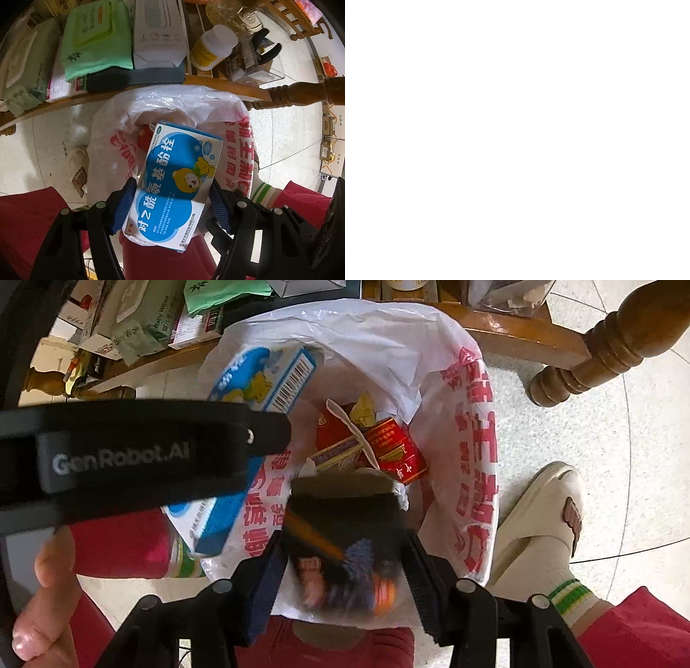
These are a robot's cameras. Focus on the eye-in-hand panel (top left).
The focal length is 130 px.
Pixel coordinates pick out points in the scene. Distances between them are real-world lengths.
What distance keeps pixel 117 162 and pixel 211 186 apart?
12.9 cm

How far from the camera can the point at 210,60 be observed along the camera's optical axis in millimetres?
164

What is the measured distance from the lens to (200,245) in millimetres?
300

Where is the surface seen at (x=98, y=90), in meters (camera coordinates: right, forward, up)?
(-0.107, 0.161, 0.080)

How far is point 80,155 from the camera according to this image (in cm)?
30.5

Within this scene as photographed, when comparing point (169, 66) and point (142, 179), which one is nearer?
point (142, 179)

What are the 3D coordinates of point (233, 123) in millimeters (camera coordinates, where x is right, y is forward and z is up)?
(106, 207, 37)

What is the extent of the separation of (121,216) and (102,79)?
177mm

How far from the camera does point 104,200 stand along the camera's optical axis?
0.145m

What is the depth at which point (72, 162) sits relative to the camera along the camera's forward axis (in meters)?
0.302

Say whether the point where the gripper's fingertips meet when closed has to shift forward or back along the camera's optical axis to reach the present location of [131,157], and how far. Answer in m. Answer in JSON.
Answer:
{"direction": "forward", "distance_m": 0.081}

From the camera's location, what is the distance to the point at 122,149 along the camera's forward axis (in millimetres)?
190

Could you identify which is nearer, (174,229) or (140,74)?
(174,229)

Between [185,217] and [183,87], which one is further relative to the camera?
[183,87]

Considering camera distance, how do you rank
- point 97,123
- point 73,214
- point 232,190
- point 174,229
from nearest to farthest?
1. point 73,214
2. point 174,229
3. point 97,123
4. point 232,190

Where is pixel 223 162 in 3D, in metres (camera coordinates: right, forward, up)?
(0.111, 0.261, -0.038)

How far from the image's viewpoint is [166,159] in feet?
0.353

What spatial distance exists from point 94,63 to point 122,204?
0.530ft

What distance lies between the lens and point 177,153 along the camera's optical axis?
0.108 meters

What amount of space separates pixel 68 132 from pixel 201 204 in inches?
16.32

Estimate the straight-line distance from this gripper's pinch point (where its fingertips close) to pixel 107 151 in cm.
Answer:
8.9

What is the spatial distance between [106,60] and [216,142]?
159mm

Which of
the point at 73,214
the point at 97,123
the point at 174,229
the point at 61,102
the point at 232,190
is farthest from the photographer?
the point at 232,190

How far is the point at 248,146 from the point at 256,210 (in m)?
0.142

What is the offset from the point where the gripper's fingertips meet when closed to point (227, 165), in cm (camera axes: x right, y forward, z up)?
(11.5, 12.4, -0.8)

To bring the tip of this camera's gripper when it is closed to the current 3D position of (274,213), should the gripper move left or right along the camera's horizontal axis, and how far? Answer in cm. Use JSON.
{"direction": "right", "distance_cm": 6.7}

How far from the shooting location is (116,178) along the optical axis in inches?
6.53
